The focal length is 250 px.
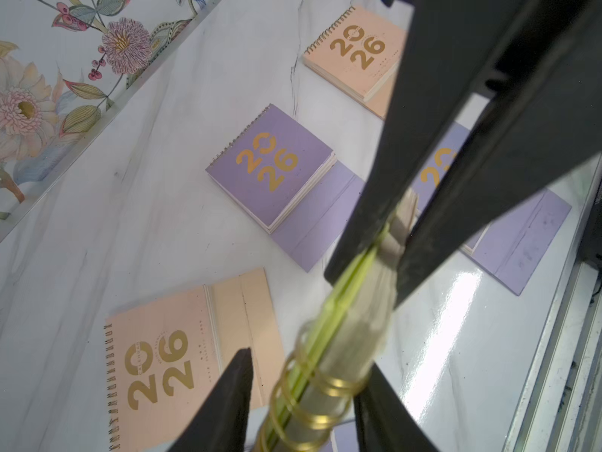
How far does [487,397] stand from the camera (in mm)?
299

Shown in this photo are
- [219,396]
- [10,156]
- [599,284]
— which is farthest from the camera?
[10,156]

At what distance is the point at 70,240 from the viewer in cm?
38.4

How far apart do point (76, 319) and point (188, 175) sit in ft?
0.780

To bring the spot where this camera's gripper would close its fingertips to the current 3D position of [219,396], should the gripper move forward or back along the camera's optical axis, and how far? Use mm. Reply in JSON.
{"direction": "back", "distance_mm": 24}

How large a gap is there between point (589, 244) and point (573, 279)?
1.87 inches

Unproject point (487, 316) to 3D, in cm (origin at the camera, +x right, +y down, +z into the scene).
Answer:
(23.7, 10.8, 32.1)

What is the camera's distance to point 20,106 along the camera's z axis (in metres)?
0.365

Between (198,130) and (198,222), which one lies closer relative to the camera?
(198,222)

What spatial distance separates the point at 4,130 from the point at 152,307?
323mm

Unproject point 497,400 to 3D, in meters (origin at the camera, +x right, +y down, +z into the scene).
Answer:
(0.232, 0.192, 0.298)

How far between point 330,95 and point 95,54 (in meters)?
0.387

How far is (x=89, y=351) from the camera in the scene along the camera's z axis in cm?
34.0

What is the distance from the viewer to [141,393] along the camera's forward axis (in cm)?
31.1

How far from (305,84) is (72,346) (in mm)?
499

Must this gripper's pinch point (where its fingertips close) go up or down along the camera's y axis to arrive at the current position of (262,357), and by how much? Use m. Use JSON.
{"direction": "down", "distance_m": 0.105}

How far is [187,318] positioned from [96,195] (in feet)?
0.800

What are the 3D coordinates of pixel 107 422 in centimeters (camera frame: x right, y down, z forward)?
(-23.6, 22.3, 31.6)

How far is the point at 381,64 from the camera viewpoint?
417 millimetres

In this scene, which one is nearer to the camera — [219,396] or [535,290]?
[219,396]

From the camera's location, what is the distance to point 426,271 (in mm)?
70

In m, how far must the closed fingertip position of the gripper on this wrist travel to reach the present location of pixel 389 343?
0.265

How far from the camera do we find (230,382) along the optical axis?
0.077 meters

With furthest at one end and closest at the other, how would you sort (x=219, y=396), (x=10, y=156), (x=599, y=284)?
1. (x=10, y=156)
2. (x=599, y=284)
3. (x=219, y=396)

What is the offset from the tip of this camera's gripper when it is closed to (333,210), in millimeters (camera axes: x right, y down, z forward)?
(47, -70, 276)

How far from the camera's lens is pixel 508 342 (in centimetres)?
31.2

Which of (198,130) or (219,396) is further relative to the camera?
(198,130)
